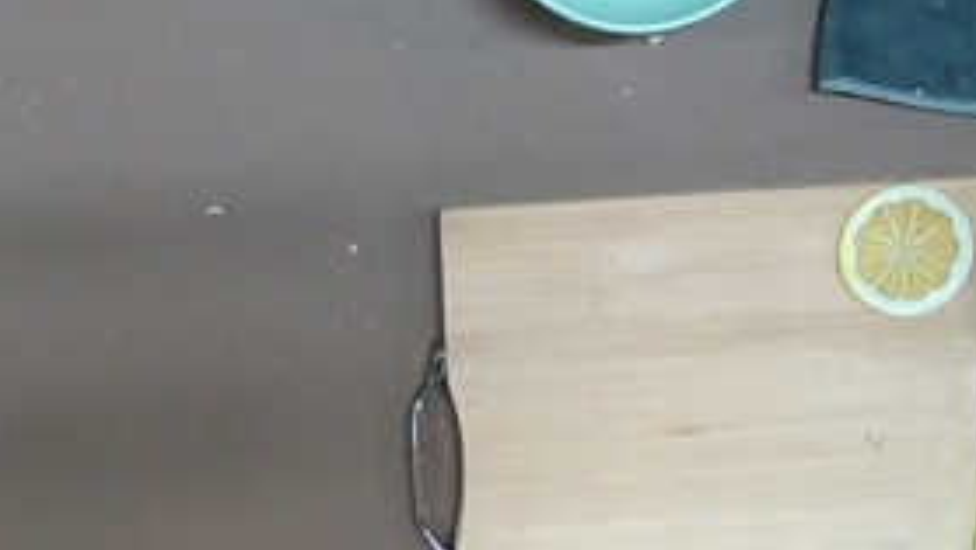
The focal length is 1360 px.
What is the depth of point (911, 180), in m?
0.602
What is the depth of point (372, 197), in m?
0.609
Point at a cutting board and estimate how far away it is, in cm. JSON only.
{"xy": [722, 464], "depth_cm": 61.6}
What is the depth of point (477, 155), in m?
0.605
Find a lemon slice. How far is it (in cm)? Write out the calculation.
Pixel: (907, 243)
Opposite edges: (841, 250), (974, 250)
Size in the image = 974 - 841 = 133 px
Physical size ~ 5.9 cm
Distance from the camera = focal length * physical size / size in the image = 1360 * 5.9 / 133 = 60.3 cm
